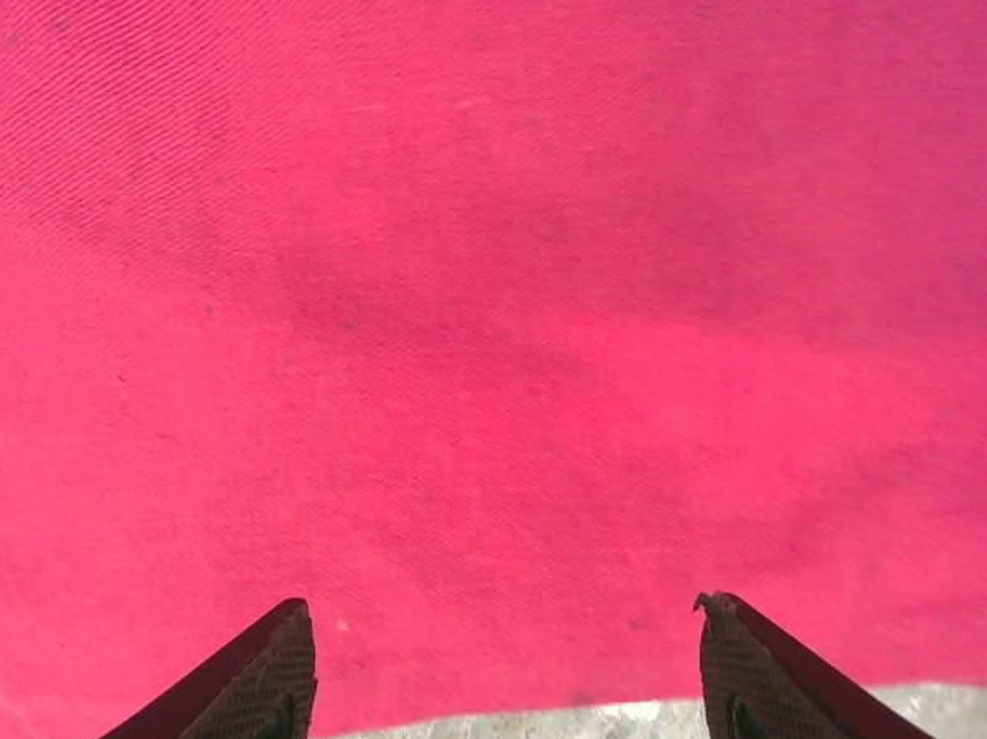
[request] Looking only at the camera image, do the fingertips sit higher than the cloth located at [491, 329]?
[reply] no
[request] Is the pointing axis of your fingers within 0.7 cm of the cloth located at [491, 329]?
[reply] no
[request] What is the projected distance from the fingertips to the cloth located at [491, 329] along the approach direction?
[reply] 8.3 cm
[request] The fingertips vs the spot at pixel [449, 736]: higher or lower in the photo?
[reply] higher
